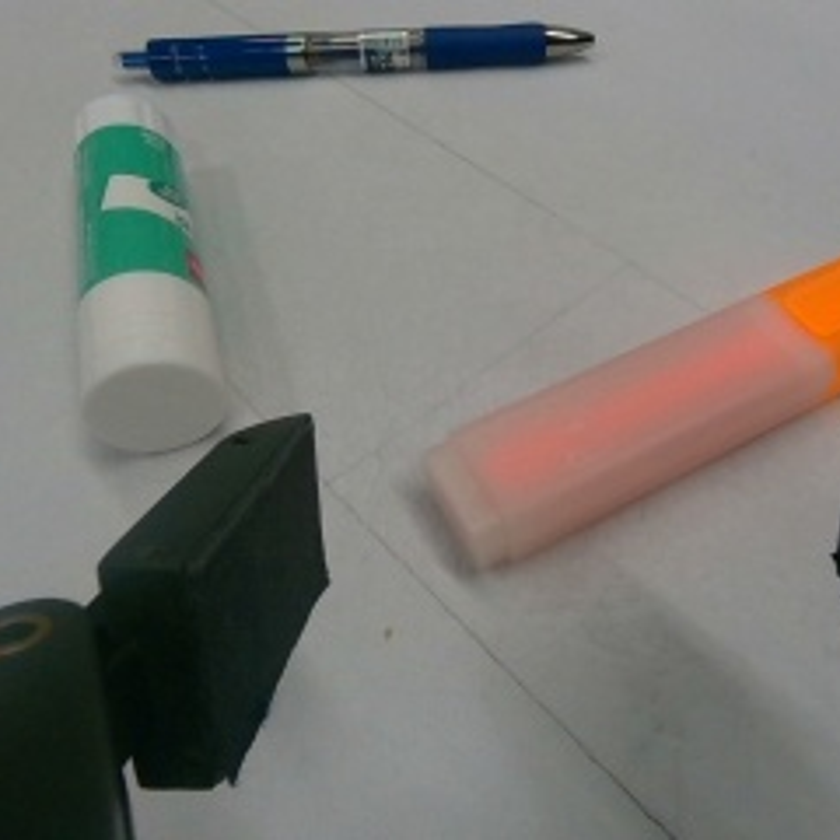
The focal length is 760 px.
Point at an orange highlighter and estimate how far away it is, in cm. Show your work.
Location: (691, 400)
Edge pixels: (660, 340), (718, 456)
Apparent span = sqrt((718 - 660)^2 + (456 - 340)^2) = 130 px
True span: about 2.6 cm
Distance = focal length * true span / apparent span = 760 * 2.6 / 130 = 15.2 cm
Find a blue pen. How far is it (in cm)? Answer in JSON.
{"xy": [358, 50], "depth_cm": 23.7}
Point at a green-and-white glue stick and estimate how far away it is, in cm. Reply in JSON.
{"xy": [134, 264], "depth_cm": 15.1}
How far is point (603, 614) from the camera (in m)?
0.135
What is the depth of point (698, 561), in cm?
14.1
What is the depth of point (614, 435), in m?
0.140
